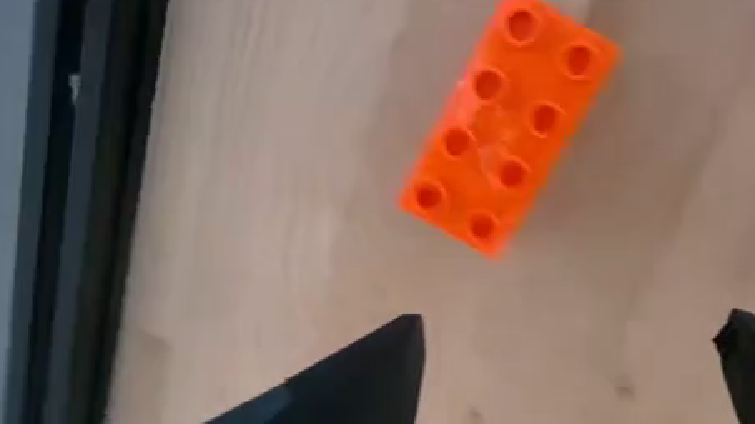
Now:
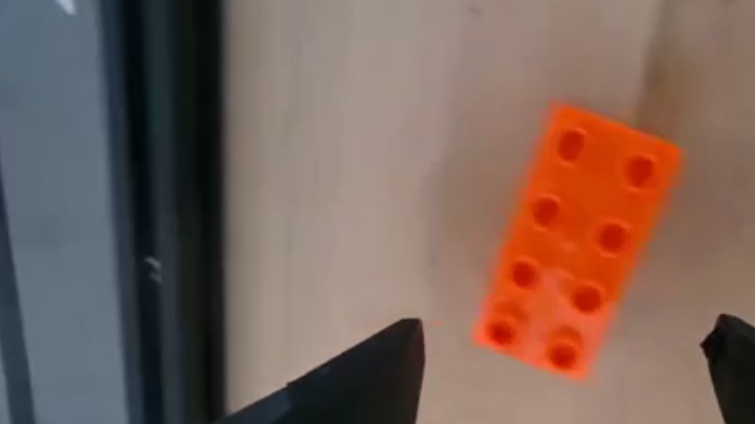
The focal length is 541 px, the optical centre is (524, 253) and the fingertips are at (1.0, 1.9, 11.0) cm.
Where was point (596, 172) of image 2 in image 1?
[540, 53]
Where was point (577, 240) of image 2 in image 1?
[513, 116]
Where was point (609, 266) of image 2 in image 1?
[538, 146]
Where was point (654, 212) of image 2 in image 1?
[587, 102]
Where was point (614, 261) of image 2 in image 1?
[544, 142]
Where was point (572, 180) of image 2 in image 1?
[517, 58]
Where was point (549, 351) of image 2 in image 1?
[469, 222]
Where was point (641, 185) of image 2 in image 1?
[579, 74]
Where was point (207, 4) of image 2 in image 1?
out of view
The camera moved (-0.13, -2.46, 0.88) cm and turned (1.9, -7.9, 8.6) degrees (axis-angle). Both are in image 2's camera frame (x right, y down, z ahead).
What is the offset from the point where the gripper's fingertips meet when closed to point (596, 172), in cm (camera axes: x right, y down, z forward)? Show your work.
In image 1: (540, 53)
Lens distortion: small
Corrected for the turn = (540, 53) rotated by (-1.9, 7.9, -8.6) degrees = (586, 66)
Disparity in y = 66 - 172 = -106 px
Pixels from centre = 66 - 253 = -187 px
Depth = (focal length * move down - pixels from centre * move ahead) / disparity = (541 * (-2.46) - (-187) * 0.88) / (-106) = (-1330.86 - (-164.56)) / (-106) = -1166.3 / (-106) = 11.0 cm
Right of the camera = (x - centre x) * depth / focal length = (596 - 524) * 11.0 / 541 = 1.5 cm
Down from the camera = (y - centre y) * depth / focal length = (172 - 253) * 11.0 / 541 = -1.6 cm
Offset = (right, down, depth) - fingertips = (1.5, -1.6, 11.0) - (1.0, 1.9, 11.0) = (0.5, -3.5, 0.0) cm
Would the fingertips close on that exact spot? no
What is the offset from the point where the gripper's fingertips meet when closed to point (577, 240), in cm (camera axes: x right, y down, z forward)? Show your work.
In image 1: (513, 116)
Lens distortion: small
Corrected for the turn = (513, 116) rotated by (-1.9, 7.9, -8.6) degrees = (568, 132)
Disparity in y = 132 - 240 = -108 px
Pixels from centre = 132 - 253 = -121 px
Depth = (focal length * move down - pixels from centre * move ahead) / disparity = (541 * (-2.46) - (-121) * 0.88) / (-108) = (-1330.86 - (-106.48)) / (-108) = -1224.38 / (-108) = 11.3 cm
Right of the camera = (x - centre x) * depth / focal length = (577 - 524) * 11.3 / 541 = 1.1 cm
Down from the camera = (y - centre y) * depth / focal length = (240 - 253) * 11.3 / 541 = -0.3 cm
Offset = (right, down, depth) - fingertips = (1.1, -0.3, 11.3) - (1.0, 1.9, 11.0) = (0.1, -2.2, 0.3) cm
Would the fingertips close on that exact spot? no
